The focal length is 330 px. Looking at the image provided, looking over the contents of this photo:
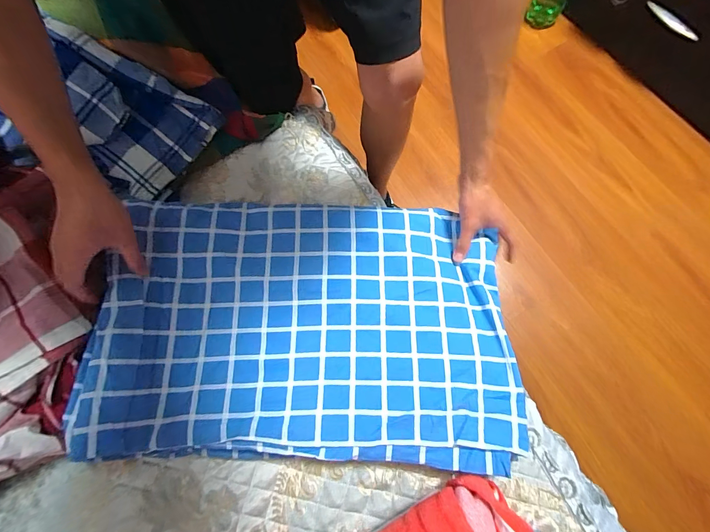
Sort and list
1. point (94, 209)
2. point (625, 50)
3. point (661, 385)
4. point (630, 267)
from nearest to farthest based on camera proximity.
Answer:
1. point (94, 209)
2. point (661, 385)
3. point (630, 267)
4. point (625, 50)

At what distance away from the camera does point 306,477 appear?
43.5 centimetres

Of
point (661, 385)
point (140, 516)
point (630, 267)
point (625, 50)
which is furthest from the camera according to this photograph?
point (625, 50)

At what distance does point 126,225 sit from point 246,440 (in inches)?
11.49

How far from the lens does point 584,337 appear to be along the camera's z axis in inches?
31.73

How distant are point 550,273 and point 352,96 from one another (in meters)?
0.809

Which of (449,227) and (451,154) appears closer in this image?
(449,227)

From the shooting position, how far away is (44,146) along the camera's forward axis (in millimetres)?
332

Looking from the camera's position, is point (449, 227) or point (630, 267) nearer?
point (449, 227)

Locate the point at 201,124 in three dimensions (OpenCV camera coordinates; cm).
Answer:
(-24.6, -22.8, 54.1)

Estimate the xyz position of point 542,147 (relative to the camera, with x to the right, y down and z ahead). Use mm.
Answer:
(552, -350, 971)

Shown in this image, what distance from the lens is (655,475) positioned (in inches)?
28.04

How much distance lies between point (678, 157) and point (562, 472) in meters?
1.011

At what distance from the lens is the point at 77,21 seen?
49.3 centimetres

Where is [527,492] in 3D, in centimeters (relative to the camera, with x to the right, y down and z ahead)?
(21.8, 28.5, 41.8)

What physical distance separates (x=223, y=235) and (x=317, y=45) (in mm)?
869

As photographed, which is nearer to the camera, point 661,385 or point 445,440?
point 445,440

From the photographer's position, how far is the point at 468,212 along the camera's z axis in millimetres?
452

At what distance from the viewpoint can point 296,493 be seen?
42.9 centimetres

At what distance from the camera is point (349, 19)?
0.436m

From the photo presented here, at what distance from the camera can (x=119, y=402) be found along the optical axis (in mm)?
386

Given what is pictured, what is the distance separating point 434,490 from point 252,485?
0.233m

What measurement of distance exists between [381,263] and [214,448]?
0.318 meters
